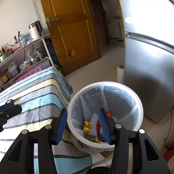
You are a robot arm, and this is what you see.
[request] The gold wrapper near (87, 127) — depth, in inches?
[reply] Depth: 11.6 inches.
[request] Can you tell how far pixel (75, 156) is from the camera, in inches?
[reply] 7.4 inches from the camera.
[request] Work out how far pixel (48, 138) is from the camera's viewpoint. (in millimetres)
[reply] 57 millimetres from the camera.
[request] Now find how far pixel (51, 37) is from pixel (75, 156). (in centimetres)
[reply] About 124.5 centimetres apart.
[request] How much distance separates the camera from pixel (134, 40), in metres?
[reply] 0.387 metres.
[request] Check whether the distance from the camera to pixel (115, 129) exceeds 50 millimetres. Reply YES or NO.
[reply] YES
